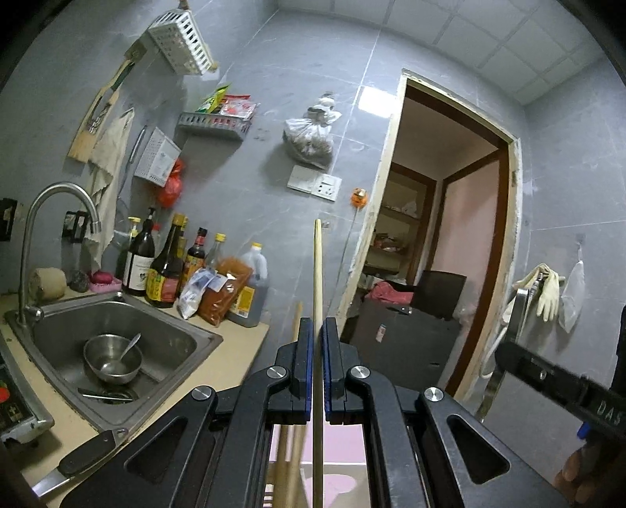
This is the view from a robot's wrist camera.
Query: Which one is deeper in the image, the spot at pixel (239, 270) or the spot at pixel (155, 357)? Reply in plain English.
Result: My answer is the spot at pixel (239, 270).
Query: Which one is deeper in the image, the spot at pixel (267, 62) or the spot at pixel (459, 222)? Reply in plain English.
Result: My answer is the spot at pixel (459, 222).
Query: How far from the camera would you say the spot at pixel (302, 271) is? [centimeters] Reply in plain English.
Result: Estimated at 79.1 cm.
